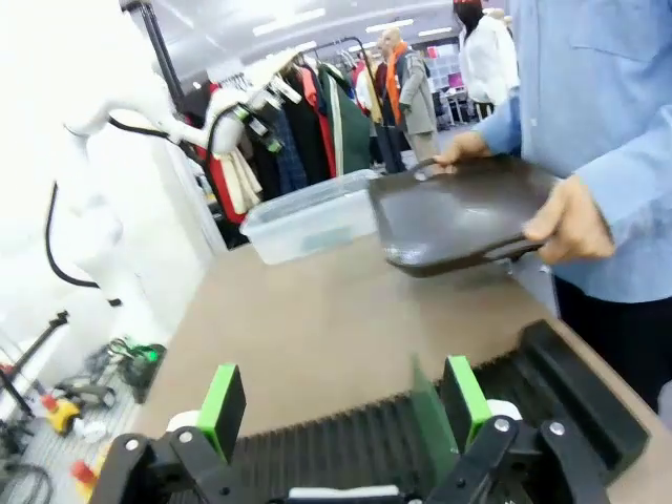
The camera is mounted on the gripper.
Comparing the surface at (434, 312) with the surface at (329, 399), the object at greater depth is the surface at (434, 312).
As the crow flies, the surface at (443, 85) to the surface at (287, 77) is 698 centimeters.
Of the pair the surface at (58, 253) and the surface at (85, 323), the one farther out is the surface at (85, 323).
